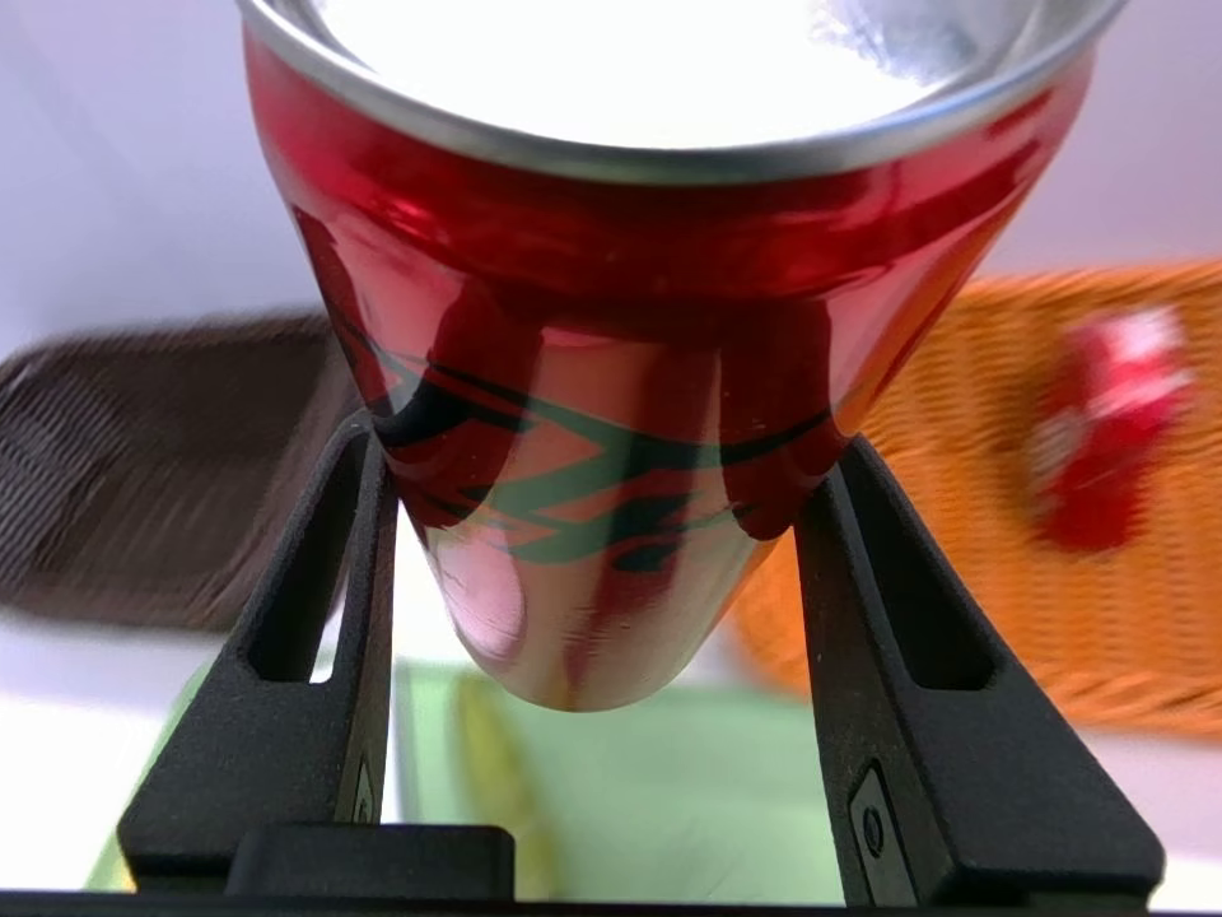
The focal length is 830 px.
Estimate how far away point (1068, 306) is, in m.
0.343
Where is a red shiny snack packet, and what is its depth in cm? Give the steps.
Pixel: (1122, 380)
Edges: (1065, 547), (1143, 311)
Size in pixels = √((1143 - 1065)² + (547 - 311)²) = 249 px
Physical size ≈ 9.7 cm
Distance = focal length × physical size / size in pixels = 830 × 9.7 / 249 = 32.3 cm
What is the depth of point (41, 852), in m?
0.434
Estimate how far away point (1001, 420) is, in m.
0.388
